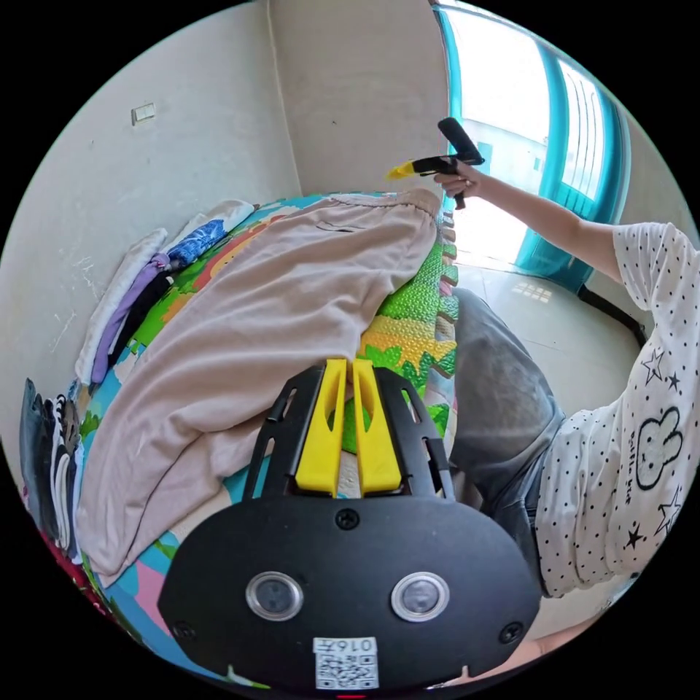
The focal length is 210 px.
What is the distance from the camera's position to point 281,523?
0.04 meters

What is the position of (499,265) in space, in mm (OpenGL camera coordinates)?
(1251, 793, -1398)

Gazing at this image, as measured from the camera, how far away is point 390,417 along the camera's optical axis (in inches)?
3.26

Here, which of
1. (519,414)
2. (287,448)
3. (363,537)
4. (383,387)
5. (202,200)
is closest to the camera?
(363,537)

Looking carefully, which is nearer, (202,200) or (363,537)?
(363,537)

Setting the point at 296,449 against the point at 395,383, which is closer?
the point at 296,449

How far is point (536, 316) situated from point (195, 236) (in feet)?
6.17

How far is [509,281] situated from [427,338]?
5.405 feet

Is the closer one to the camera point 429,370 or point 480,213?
point 429,370

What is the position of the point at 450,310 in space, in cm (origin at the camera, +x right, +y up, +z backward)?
(13.5, 6.6, -26.5)

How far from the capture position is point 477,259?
1.46 m

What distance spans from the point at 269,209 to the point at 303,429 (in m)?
0.93

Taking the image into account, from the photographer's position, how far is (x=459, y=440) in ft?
1.22

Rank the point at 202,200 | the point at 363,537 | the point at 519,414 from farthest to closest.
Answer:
1. the point at 202,200
2. the point at 519,414
3. the point at 363,537

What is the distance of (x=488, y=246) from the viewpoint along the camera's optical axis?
4.653ft

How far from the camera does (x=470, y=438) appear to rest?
35.7cm

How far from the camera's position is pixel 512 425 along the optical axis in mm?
309

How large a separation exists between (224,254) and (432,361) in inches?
25.11

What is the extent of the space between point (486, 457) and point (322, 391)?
1.354 ft

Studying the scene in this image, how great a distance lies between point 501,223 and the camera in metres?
1.19

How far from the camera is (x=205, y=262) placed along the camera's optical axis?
1.682ft

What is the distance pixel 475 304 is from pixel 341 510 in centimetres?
46.6

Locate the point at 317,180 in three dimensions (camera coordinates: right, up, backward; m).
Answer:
(-0.296, 1.481, -1.332)
